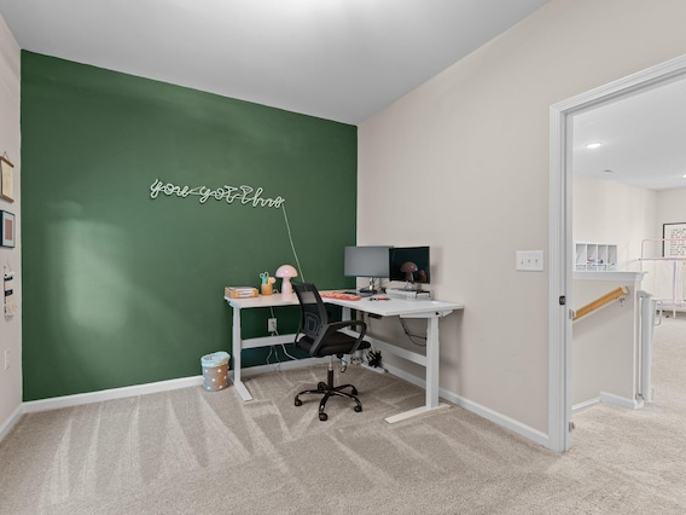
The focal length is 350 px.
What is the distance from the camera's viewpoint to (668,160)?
5372 millimetres

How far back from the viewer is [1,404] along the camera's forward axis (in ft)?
7.11

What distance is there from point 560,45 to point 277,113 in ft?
8.12

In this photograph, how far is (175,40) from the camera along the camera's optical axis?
2451 mm

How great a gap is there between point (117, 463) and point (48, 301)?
4.79 ft

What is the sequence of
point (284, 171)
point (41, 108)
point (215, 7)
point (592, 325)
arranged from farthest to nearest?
point (284, 171), point (592, 325), point (41, 108), point (215, 7)

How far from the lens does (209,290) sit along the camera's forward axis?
324 centimetres

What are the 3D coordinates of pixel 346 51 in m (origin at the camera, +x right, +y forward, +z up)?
(0.02, 2.62, 1.55)

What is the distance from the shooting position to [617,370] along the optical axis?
2.89 m

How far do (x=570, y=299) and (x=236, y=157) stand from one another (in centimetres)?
298

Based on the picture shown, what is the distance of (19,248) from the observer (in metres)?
2.49

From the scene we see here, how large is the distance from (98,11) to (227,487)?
2923 mm

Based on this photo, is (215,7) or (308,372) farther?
(308,372)

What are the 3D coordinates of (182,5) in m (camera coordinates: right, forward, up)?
(-0.99, 2.11, 1.56)

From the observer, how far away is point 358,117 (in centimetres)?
390

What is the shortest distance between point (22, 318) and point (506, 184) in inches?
145

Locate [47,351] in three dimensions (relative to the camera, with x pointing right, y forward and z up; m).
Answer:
(-2.29, 2.61, -0.72)

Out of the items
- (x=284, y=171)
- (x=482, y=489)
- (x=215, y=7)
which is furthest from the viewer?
(x=284, y=171)

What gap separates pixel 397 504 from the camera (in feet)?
5.49

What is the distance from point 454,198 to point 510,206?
19.8 inches

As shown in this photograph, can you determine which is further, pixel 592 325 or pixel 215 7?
pixel 592 325

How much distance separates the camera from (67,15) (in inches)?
85.3
